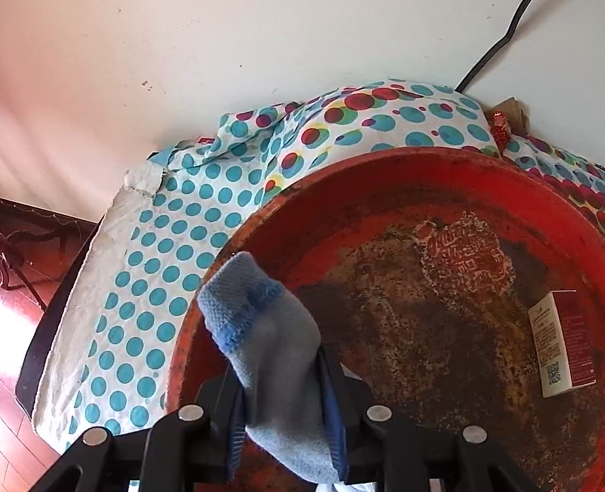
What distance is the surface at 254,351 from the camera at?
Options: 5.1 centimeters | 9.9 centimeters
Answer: 9.9 centimeters
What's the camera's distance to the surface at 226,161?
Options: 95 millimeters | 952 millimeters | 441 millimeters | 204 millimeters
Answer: 441 millimeters
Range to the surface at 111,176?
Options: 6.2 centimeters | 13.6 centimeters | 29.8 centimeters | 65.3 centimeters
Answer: 65.3 centimeters
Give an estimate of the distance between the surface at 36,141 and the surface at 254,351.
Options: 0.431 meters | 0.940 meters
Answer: 0.940 meters
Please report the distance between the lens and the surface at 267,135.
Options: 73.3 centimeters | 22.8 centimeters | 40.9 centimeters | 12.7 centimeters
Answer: 40.9 centimeters
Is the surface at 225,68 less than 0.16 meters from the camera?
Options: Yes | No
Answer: No
